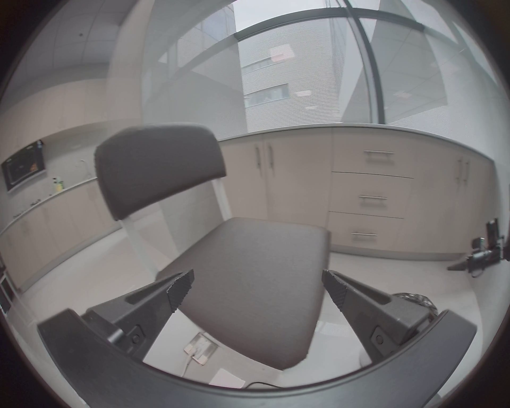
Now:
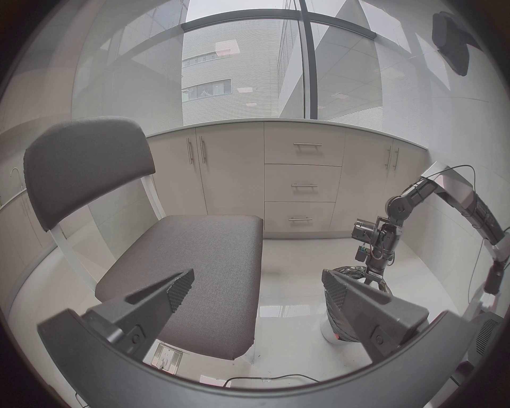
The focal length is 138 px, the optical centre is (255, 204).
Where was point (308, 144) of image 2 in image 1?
[379, 152]
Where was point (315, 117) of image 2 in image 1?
[383, 121]
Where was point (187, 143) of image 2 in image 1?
[254, 148]
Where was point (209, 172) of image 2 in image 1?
[275, 177]
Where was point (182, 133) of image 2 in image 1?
[250, 139]
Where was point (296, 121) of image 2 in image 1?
[367, 126]
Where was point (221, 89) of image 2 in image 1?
[279, 94]
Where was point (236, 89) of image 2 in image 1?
[294, 93]
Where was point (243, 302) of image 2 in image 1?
[306, 316]
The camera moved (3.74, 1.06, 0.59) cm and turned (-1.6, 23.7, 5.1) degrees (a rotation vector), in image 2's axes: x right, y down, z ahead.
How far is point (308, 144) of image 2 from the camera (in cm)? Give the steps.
Same point in image 1: (379, 152)
Lens distortion: too large to triangulate
Depth ≈ 64.8 cm
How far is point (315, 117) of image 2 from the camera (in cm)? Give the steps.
Same point in image 1: (383, 121)
Lens distortion: too large to triangulate
Depth ≈ 93.7 cm
